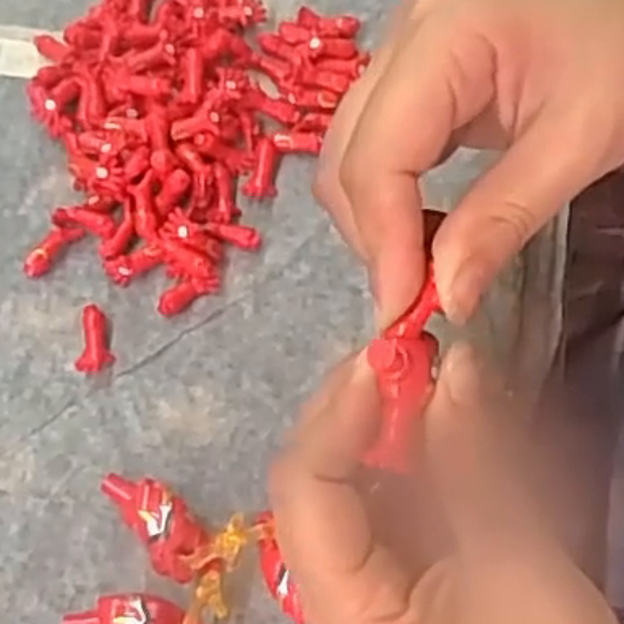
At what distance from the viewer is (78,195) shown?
0.337 meters

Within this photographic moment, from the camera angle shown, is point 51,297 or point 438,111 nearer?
point 438,111

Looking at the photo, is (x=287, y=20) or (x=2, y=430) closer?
(x=2, y=430)

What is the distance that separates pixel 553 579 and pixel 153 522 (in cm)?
12.2

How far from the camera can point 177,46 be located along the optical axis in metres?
0.344

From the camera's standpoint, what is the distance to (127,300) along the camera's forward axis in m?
0.326

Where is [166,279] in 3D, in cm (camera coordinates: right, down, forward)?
(-4.9, -1.1, 32.8)

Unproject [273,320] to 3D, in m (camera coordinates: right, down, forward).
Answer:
(-0.013, 0.003, 0.328)

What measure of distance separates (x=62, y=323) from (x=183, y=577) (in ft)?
0.307

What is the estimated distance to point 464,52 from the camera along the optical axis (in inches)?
8.70

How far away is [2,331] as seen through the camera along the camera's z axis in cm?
31.9

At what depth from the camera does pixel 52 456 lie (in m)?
0.308

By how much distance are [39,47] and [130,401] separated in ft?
0.436

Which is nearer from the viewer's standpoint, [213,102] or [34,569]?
[34,569]

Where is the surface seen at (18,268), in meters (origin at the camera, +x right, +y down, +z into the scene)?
(-0.099, -0.015, 0.326)

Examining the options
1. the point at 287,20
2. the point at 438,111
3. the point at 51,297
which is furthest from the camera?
the point at 287,20

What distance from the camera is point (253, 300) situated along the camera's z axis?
1.080 ft

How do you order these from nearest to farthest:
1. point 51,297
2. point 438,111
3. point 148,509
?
point 438,111 < point 148,509 < point 51,297

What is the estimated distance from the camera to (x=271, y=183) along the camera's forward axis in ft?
1.116

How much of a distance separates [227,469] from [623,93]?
0.160 meters

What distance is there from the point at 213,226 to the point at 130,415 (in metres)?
0.069

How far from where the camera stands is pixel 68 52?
345mm

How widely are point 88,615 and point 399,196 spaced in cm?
15.7
